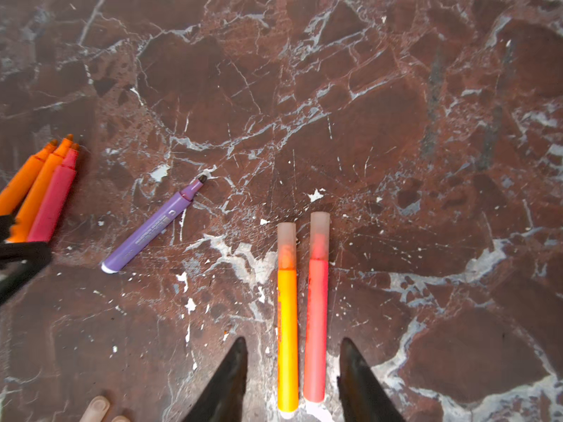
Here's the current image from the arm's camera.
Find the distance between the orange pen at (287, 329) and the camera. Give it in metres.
about 0.180 m

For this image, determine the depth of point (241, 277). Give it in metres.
about 0.207 m

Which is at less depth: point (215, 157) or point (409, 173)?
point (409, 173)

